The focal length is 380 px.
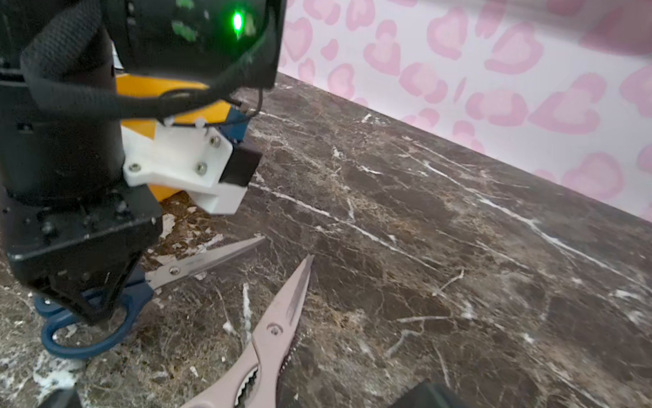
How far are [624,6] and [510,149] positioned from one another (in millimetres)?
185

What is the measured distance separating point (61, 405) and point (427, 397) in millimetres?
86

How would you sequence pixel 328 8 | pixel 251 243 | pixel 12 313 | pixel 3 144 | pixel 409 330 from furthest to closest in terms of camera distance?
pixel 328 8
pixel 251 243
pixel 409 330
pixel 12 313
pixel 3 144

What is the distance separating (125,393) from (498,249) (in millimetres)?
357

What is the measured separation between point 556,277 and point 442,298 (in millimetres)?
125

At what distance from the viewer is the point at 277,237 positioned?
35.1 centimetres

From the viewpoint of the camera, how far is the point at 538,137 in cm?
58.3

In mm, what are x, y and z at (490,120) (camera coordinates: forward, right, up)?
(603, 225, 112)

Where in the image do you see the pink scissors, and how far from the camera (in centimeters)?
[257,370], 24.0 centimeters

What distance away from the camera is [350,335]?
0.949ft

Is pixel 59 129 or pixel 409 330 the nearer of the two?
pixel 59 129

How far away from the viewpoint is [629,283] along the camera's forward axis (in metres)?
0.420

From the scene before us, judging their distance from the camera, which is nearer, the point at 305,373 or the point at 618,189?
the point at 305,373

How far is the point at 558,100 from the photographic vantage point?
0.557 m

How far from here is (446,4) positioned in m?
0.577

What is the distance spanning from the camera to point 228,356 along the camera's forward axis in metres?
0.248

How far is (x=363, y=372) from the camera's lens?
0.881 ft

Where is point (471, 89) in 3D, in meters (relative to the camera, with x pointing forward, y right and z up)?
(0.601, 0.200, 0.155)
